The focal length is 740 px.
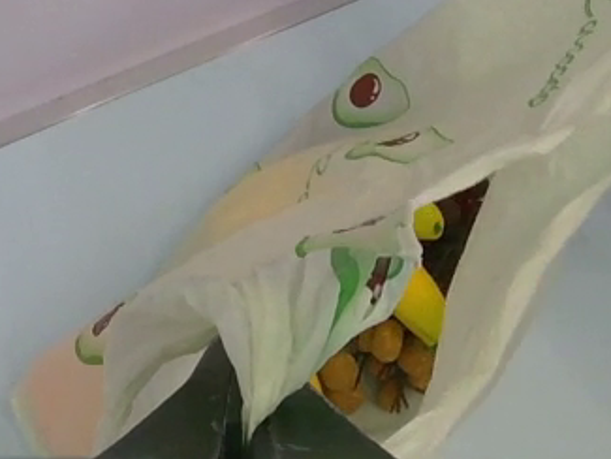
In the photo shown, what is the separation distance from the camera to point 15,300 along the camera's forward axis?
0.490 meters

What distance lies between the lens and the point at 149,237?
0.514 metres

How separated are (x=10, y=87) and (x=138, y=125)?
0.099 m

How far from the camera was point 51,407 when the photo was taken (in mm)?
449

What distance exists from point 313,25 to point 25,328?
331 millimetres

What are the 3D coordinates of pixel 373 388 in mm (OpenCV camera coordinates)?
(39, 94, 444)

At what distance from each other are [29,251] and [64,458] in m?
0.152

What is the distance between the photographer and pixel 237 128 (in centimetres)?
56.2

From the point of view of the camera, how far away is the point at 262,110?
572 mm

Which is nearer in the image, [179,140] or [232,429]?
[232,429]

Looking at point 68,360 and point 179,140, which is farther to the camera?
point 179,140

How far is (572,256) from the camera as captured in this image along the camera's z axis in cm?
50.9

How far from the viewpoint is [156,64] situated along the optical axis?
598mm

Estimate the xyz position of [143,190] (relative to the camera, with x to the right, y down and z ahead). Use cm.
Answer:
(-11.8, -2.8, 53.4)

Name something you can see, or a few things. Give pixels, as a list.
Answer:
- yellow banana (422, 305)
- bag (493, 94)

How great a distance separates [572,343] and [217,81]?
0.323 meters

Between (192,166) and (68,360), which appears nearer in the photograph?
(68,360)

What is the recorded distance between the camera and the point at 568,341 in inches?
18.86
